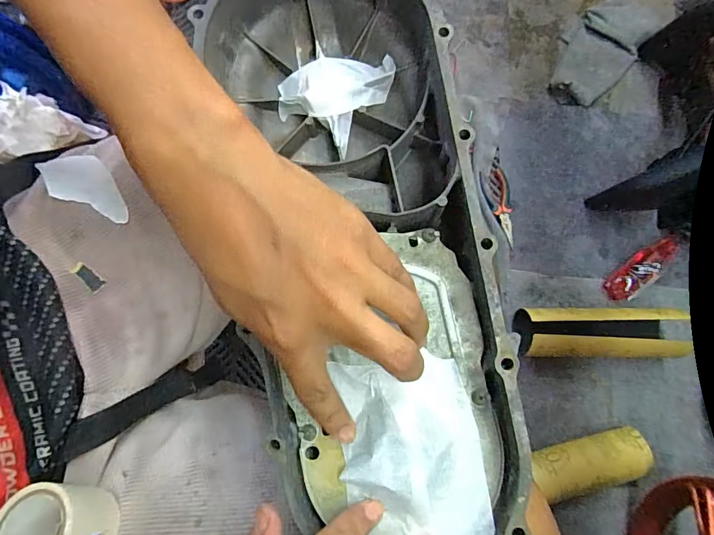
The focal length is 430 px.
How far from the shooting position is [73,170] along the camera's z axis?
0.331 metres

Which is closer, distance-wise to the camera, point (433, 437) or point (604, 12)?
point (433, 437)

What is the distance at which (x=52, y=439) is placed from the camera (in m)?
0.283

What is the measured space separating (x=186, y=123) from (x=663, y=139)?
3.207 feet

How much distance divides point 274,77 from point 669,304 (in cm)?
79.8

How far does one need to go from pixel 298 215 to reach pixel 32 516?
0.259m

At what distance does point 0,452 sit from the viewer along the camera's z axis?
277 millimetres

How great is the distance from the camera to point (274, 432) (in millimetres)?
247

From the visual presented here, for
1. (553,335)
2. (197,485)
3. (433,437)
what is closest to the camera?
(433,437)

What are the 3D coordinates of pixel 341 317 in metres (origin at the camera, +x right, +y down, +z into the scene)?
(-0.007, 0.023, 0.204)

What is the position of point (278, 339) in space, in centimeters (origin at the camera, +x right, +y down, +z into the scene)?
(-3.7, 3.4, 20.5)

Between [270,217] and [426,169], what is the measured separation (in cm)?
16.8

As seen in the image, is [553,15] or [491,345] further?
[553,15]

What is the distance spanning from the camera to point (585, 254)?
0.824 m

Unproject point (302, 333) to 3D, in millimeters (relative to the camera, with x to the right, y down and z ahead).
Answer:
(-26, 31, 204)

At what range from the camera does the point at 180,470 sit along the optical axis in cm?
30.8

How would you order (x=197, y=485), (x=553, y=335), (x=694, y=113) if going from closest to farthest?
(x=197, y=485)
(x=553, y=335)
(x=694, y=113)

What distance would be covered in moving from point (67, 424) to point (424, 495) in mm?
235

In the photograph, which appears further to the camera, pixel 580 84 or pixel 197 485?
pixel 580 84

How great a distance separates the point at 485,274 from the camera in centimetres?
25.4

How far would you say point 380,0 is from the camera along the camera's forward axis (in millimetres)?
315

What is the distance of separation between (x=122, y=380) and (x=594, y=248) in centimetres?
81.1

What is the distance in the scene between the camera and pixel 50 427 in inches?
11.14
